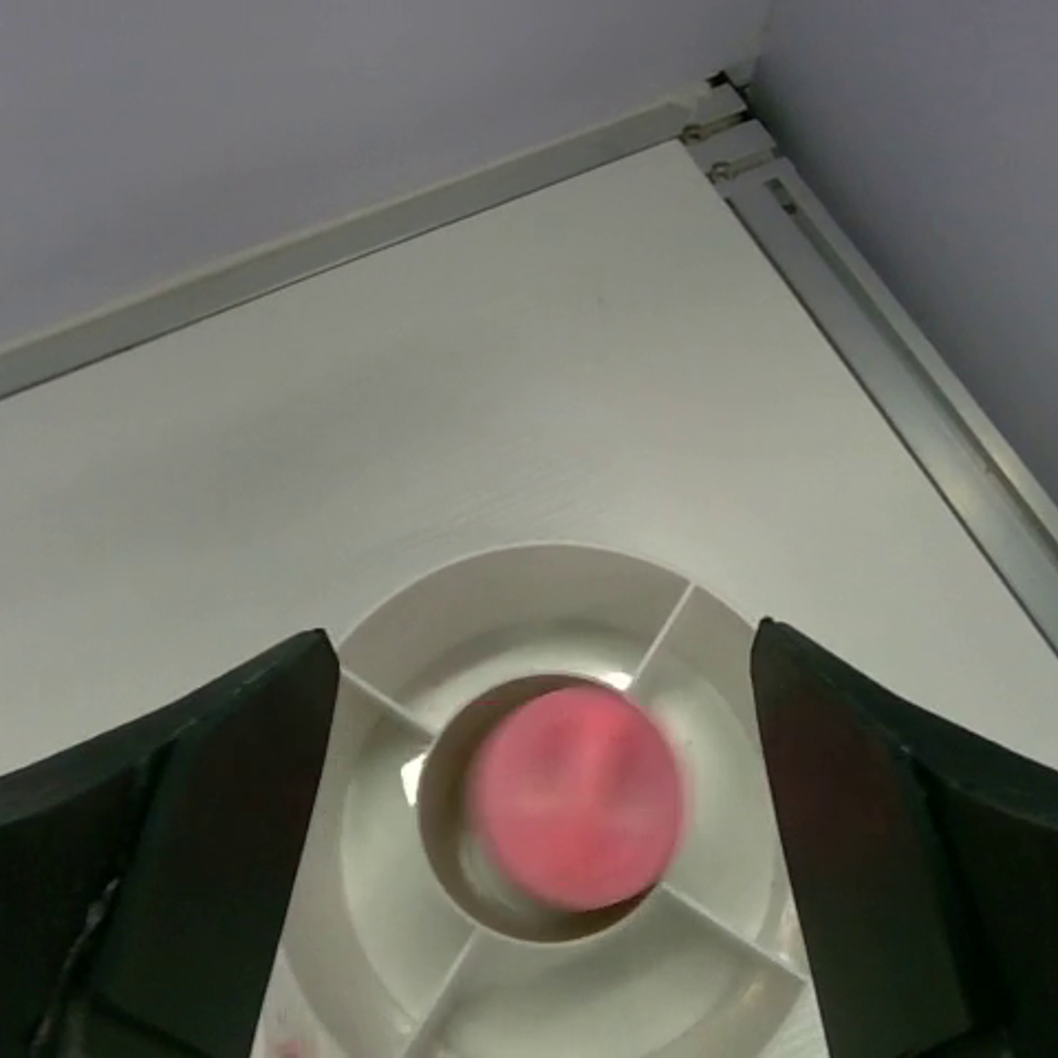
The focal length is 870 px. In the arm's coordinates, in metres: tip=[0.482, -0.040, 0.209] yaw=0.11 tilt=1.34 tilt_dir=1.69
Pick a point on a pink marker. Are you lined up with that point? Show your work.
Pink marker: at (578, 794)
Spot straight below the gripper: (548, 686)
Offset right in the picture ~ 0.006 m
Offset up in the picture ~ -0.021 m
Picture right, in the arm's axes = (cos(yaw), sin(yaw)) = (cos(0.11), sin(0.11)) = (0.994, 0.110)
Picture up, in the arm's axes = (-sin(yaw), cos(yaw)) = (-0.110, 0.994)
Move = offset right * picture right + offset up * picture up = 0.006 * (0.994, 0.110) + (-0.021) * (-0.110, 0.994) = (0.008, -0.020) m
Goal = tip + move = (0.482, -0.040) + (0.008, -0.020) = (0.490, -0.060) m
Length of the move = sqrt(0.008**2 + (-0.020)**2) = 0.022 m
Lined up (within 0.02 m)? 0.022 >= 0.02, so no
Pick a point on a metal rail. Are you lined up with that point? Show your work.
Metal rail: at (968, 474)
Spot straight below the gripper: (548, 686)
Offset right in the picture ~ 0.175 m
Offset up in the picture ~ 0.144 m
Picture right, in the arm's axes = (cos(yaw), sin(yaw)) = (cos(0.11), sin(0.11)) = (0.994, 0.110)
Picture up, in the arm's axes = (-sin(yaw), cos(yaw)) = (-0.110, 0.994)
Move = offset right * picture right + offset up * picture up = 0.175 * (0.994, 0.110) + 0.144 * (-0.110, 0.994) = (0.158, 0.162) m
Goal = tip + move = (0.482, -0.040) + (0.158, 0.162) = (0.640, 0.122) m
Length of the move = sqrt(0.158**2 + 0.162**2) = 0.226 m
Lined up (within 0.02 m)? 0.226 >= 0.02, so no
